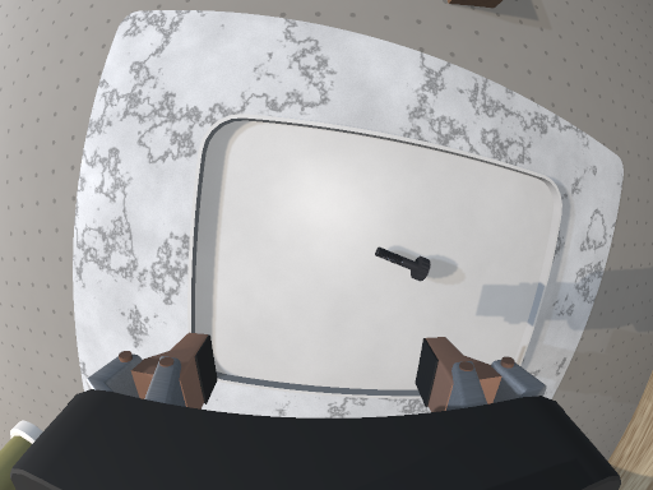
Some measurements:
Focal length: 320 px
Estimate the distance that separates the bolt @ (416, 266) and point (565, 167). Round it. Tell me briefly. ~15 cm
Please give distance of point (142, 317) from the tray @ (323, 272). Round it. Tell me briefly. ~13 cm
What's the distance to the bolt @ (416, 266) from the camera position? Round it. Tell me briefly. 18 cm from the camera.
